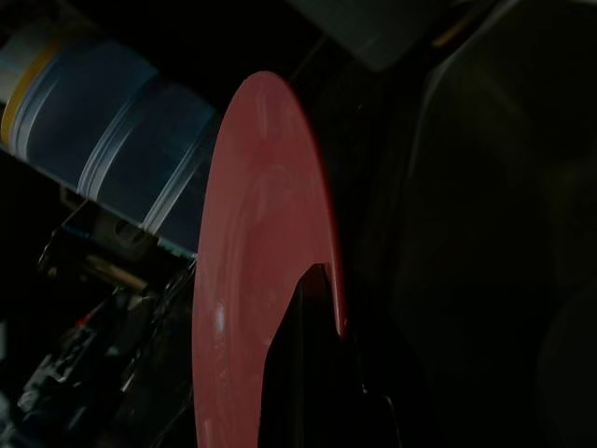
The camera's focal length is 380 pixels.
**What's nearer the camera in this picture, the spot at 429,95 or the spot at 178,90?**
the spot at 429,95

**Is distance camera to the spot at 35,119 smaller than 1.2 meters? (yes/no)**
yes

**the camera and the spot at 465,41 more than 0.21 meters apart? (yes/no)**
yes

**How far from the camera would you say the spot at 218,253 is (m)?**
about 0.228 meters

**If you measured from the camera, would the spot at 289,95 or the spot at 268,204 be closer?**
the spot at 289,95

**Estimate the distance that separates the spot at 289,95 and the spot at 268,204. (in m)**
about 0.067 meters

